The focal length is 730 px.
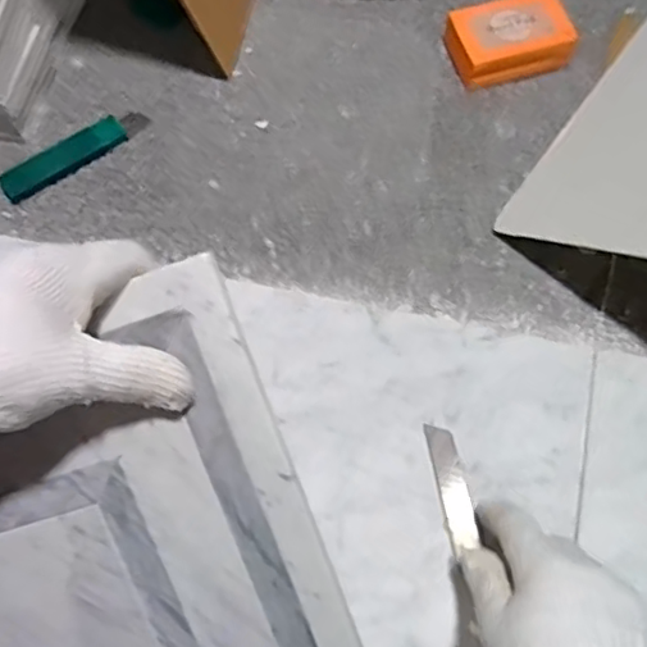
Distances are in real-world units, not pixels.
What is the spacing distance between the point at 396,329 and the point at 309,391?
0.074m

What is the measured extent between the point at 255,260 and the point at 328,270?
5.4cm

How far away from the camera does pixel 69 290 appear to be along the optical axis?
12.80 inches

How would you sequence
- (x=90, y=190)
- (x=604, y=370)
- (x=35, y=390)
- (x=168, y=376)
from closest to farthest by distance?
(x=35, y=390), (x=168, y=376), (x=604, y=370), (x=90, y=190)

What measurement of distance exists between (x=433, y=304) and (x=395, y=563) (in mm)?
180

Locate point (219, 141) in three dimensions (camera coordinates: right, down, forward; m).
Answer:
(-0.082, -0.145, 0.585)

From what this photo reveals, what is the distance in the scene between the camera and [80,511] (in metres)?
0.377

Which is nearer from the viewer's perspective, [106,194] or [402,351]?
[402,351]

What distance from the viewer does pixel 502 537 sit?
400 millimetres

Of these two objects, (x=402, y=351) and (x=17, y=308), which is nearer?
(x=17, y=308)

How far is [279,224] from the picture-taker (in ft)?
1.801

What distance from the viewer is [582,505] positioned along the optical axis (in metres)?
0.455

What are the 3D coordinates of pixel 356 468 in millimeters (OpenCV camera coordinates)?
(22, 94, 473)

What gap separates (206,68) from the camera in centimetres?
63.3

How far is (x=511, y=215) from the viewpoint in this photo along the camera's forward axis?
544 millimetres

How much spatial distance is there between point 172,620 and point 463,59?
1.494 ft

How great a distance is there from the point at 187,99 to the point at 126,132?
0.057m

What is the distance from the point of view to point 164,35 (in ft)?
2.118

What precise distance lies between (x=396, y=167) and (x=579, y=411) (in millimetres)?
232

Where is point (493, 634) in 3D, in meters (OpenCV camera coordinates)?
(0.084, 0.154, 0.354)

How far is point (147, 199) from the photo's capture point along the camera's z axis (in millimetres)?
573

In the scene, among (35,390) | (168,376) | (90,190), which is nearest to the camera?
(35,390)

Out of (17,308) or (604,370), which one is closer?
(17,308)
